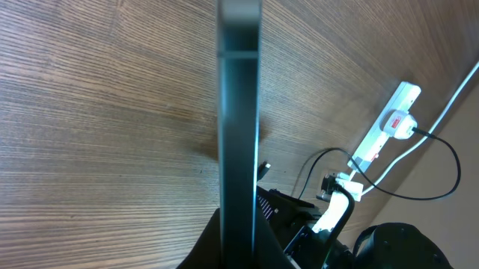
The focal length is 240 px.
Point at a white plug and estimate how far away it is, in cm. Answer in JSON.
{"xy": [398, 126], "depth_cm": 45.6}
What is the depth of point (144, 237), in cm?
33.2
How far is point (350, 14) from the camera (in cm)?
32.3
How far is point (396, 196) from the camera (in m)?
0.811
